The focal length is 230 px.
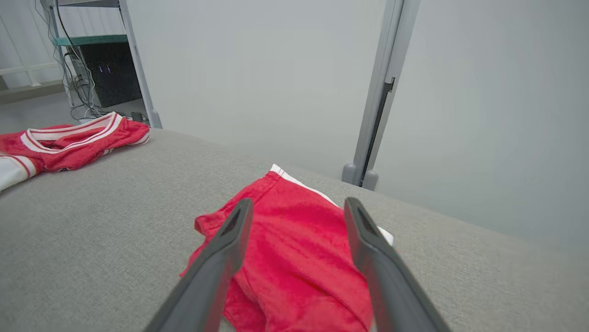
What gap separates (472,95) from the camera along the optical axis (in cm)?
50.0

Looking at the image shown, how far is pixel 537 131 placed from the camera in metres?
0.472

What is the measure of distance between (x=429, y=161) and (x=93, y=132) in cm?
77.5

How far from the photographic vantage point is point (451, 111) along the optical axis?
534 mm

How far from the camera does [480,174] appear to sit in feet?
1.864

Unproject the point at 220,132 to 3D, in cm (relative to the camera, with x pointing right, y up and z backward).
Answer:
(-31.0, 21.7, -94.7)

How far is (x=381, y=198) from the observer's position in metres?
0.379

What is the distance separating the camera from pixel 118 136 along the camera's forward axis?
44.0 cm

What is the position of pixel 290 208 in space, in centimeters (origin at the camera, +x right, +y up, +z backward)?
(-0.4, -2.4, -23.0)

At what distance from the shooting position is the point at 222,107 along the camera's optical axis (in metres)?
0.878

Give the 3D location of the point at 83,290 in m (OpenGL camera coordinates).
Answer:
(-0.201, -0.101, -0.208)

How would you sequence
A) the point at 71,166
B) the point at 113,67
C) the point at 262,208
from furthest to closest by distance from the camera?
the point at 113,67
the point at 71,166
the point at 262,208

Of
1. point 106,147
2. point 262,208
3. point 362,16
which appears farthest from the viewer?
point 362,16

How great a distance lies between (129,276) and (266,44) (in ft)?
2.255

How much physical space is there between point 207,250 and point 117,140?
490mm

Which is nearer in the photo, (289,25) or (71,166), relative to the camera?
(71,166)

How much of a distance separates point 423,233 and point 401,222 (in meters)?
0.030

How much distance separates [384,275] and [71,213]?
0.390m

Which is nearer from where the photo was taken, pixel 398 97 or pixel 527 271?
pixel 527 271

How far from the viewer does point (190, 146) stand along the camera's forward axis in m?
0.493

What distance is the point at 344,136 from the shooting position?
699 millimetres

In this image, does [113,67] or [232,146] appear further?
[113,67]

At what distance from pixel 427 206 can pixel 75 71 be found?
2.558 metres
